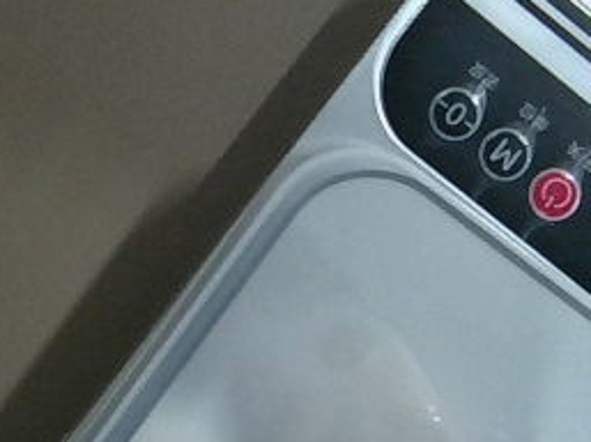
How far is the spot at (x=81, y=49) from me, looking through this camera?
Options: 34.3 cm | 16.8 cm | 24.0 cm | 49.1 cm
24.0 cm
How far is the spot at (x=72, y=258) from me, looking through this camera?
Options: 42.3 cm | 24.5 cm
24.5 cm
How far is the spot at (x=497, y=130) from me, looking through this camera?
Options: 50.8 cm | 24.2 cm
24.2 cm
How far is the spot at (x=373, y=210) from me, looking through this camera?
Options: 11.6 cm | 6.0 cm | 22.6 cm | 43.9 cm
22.6 cm
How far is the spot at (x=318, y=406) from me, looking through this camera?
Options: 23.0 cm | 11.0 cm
23.0 cm
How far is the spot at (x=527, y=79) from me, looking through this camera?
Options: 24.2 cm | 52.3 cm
24.2 cm
